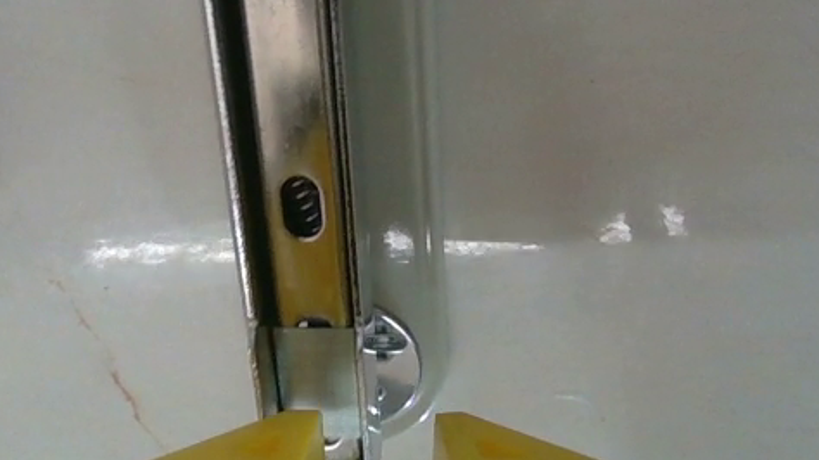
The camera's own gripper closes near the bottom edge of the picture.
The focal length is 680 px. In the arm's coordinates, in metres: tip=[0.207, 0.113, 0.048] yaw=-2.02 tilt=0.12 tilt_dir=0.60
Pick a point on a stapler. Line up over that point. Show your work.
Stapler: pixel (279, 132)
Going straight down, the gripper lands at: (386, 396)
Error right in the image ≈ -0.015 m
Error up in the image ≈ 0.042 m
Image right, in the arm's axes = (cos(yaw), sin(yaw)) = (cos(-2.02), sin(-2.02)) = (-0.434, -0.901)
Image up, in the arm's axes = (-sin(yaw), cos(yaw)) = (0.901, -0.434)
Move = error right * image right + error up * image up = -0.015 * (-0.434, -0.901) + 0.042 * (0.901, -0.434) = (0.044, -0.005) m
New position = tip + move = (0.207, 0.113) + (0.044, -0.005) = (0.251, 0.108) m
Length of the move = sqrt(0.044^2 + (-0.005)^2) = 0.044 m
Lined up to begin with (within 0.02 m)? 0.044 >= 0.02, so no
